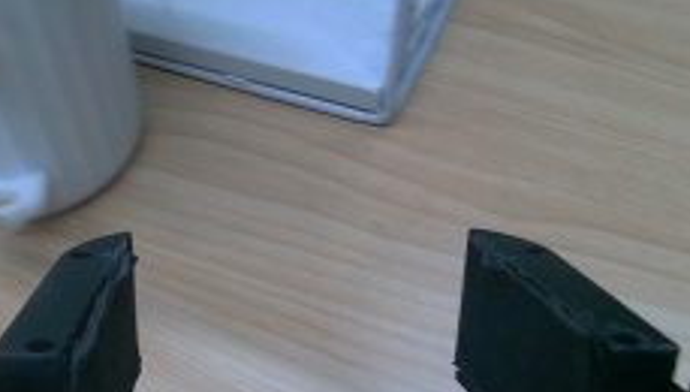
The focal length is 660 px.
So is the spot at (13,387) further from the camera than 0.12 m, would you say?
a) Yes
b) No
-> b
